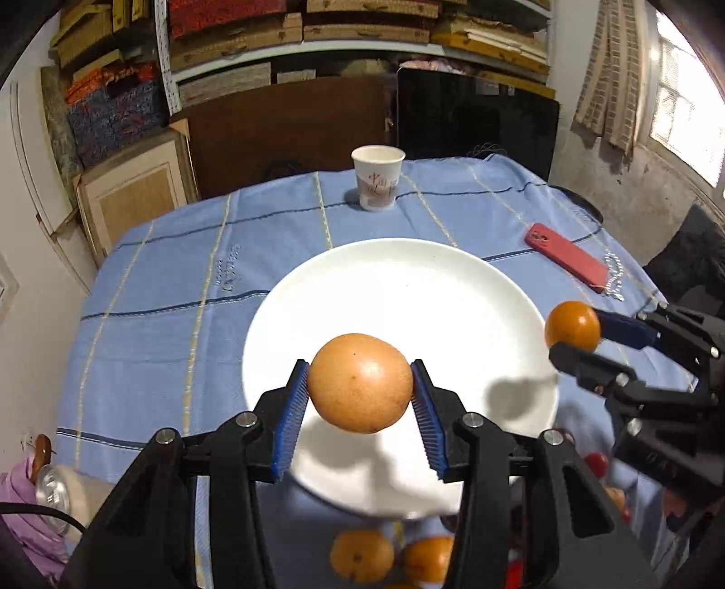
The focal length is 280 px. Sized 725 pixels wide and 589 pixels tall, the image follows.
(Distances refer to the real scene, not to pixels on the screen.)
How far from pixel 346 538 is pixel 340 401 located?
0.368 feet

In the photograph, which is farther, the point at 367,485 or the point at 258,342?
the point at 258,342

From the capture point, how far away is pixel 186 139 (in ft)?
2.659

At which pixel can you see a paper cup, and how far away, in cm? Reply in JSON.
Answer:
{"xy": [377, 178], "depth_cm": 34.9}

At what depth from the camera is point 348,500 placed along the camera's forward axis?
13.2cm

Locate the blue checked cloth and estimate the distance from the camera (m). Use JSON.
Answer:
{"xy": [159, 281], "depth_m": 0.305}

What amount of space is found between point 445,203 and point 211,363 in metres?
0.393

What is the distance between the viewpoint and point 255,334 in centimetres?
21.3

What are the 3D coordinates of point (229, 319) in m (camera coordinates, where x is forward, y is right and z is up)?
(0.267, -0.133, -0.021)

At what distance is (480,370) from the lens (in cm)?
21.9

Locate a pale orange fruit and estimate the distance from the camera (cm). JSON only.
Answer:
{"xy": [360, 383], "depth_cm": 9.8}

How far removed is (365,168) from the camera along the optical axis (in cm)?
34.1

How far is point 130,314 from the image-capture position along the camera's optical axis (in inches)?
10.44

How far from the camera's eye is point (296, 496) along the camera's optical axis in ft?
0.527

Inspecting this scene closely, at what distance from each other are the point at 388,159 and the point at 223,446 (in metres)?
0.387

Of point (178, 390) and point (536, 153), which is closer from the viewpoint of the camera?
point (178, 390)

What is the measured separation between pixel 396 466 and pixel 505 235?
34.2 centimetres

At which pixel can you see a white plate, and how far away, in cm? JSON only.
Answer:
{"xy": [408, 281], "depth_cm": 28.6}

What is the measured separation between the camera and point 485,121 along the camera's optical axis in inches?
39.84

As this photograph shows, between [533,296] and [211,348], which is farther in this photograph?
[533,296]

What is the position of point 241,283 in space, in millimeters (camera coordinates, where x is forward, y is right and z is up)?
(301, -134, 18)
